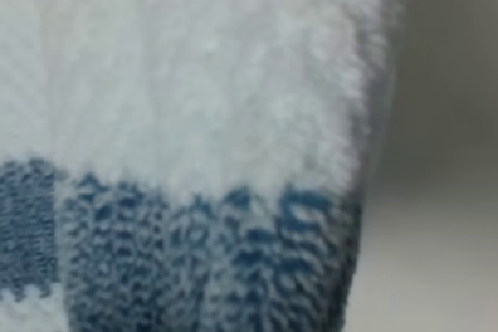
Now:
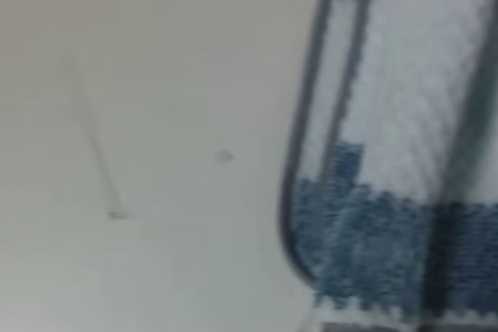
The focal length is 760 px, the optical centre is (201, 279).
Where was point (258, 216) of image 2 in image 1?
out of view
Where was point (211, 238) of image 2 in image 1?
out of view
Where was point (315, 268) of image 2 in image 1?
out of view
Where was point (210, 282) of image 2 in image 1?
out of view
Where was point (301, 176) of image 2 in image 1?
out of view
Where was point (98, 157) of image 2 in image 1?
out of view
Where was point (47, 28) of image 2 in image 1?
out of view
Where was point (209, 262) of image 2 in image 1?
out of view
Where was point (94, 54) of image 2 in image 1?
out of view
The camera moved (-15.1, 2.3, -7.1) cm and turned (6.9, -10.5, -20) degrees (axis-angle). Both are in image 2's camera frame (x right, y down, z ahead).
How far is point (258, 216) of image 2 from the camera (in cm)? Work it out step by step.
Same point in image 1: out of view, so can't triangulate
Depth ~ 34.4 cm
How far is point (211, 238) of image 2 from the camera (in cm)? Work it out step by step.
Same point in image 1: out of view, so can't triangulate
Depth ~ 34.8 cm
